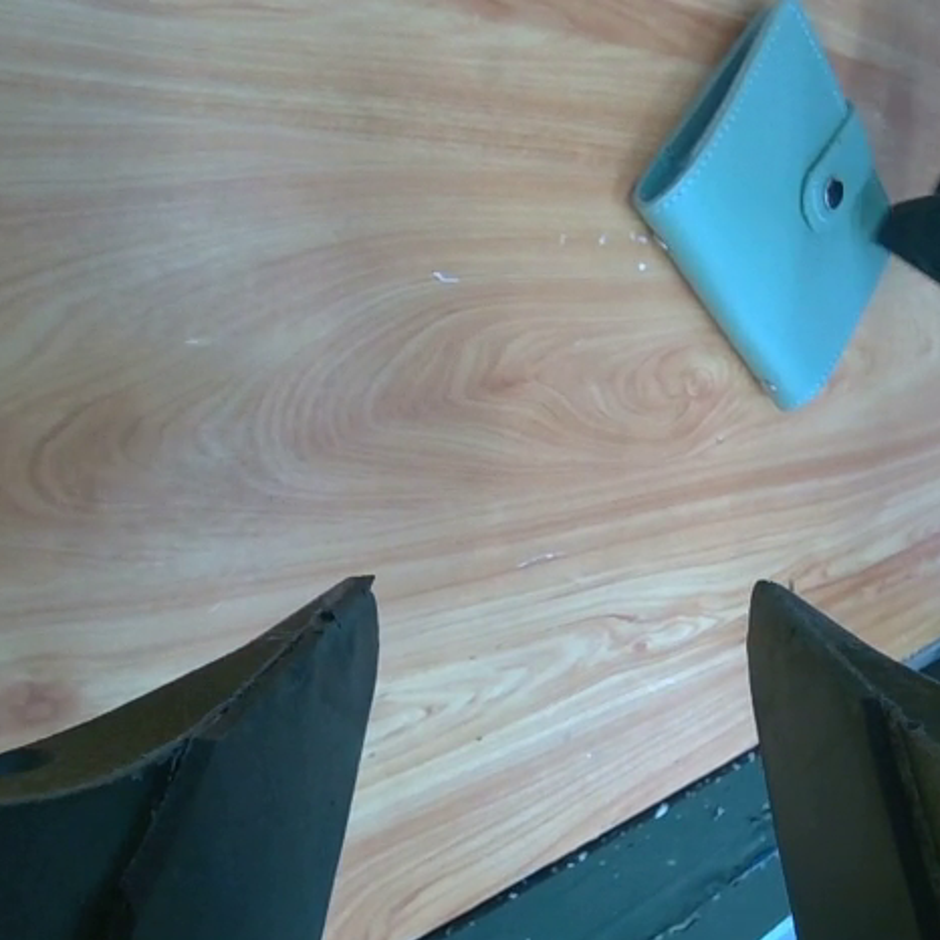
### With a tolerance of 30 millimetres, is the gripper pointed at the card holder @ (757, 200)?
no

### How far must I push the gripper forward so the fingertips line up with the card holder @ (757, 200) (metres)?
Around 0.145 metres forward.

